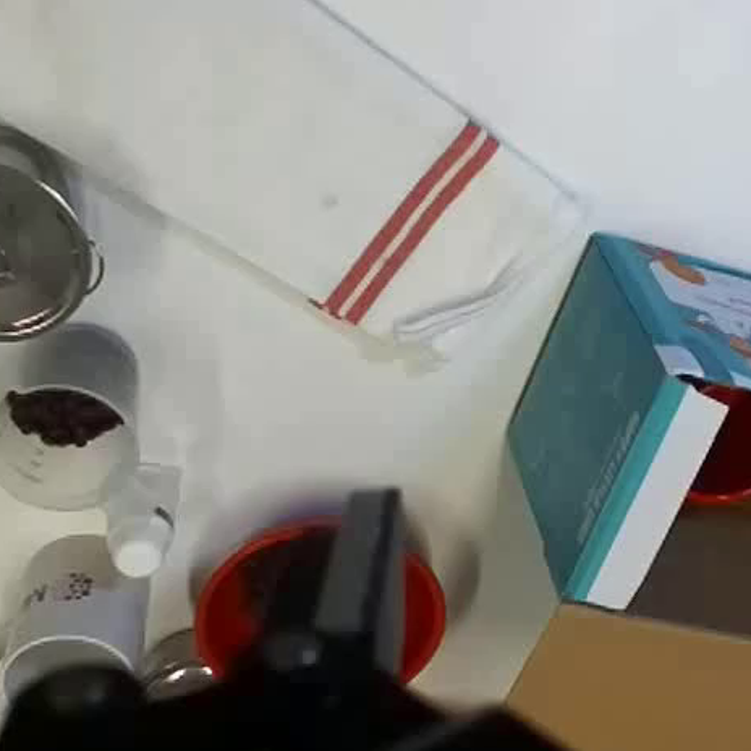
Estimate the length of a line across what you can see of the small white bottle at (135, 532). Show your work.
Physical span ≈ 7.4 cm
Opposite edges: (130, 575), (145, 462)
Span in the image = √((145 − 130)² + (575 − 462)²) = 114 px
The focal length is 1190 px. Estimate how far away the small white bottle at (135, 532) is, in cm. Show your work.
Distance = focal length × physical span / span in the image = 1190 × 7.4 / 114 = 77.2 cm
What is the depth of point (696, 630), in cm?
69.0
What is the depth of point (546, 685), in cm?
69.5
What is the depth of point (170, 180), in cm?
66.7
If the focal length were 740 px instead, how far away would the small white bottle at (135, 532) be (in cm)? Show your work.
Distance = focal length × physical span / span in the image = 740 × 7.4 / 114 = 48.0 cm
